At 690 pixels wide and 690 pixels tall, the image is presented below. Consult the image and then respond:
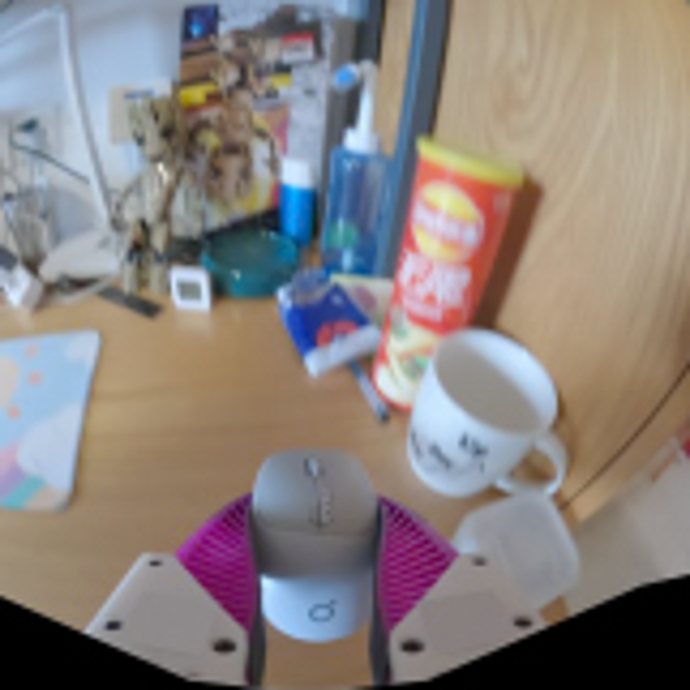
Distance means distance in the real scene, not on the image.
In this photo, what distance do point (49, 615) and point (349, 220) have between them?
47.6 cm

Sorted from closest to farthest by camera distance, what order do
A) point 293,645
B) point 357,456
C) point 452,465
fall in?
point 293,645 → point 452,465 → point 357,456

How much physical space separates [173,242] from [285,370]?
21.5cm

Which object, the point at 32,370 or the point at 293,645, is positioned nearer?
the point at 293,645

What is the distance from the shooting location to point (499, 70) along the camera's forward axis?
222 mm

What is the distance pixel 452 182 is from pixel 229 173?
34.8cm

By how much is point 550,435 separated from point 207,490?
23.6 centimetres

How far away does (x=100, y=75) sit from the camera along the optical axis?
32.7 cm

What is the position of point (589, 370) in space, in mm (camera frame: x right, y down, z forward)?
(161, 15, 207)

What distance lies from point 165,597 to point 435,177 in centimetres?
23.4

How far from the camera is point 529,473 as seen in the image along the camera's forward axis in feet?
0.853

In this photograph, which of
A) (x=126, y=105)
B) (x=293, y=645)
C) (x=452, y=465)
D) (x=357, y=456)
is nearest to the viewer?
(x=293, y=645)

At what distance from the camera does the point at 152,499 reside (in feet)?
0.727

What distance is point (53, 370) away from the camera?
28.6 centimetres

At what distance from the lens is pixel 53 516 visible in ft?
0.613

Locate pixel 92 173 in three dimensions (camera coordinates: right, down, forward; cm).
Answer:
(-32.1, -22.8, 36.6)

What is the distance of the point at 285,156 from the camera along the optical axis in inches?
17.63

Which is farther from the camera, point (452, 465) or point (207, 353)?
point (207, 353)

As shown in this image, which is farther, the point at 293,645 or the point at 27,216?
the point at 27,216

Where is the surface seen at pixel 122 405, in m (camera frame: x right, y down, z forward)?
(-0.190, 0.051, 0.278)

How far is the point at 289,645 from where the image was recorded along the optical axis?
6.50 inches

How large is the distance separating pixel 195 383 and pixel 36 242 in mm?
368

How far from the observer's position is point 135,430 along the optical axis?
0.858 ft
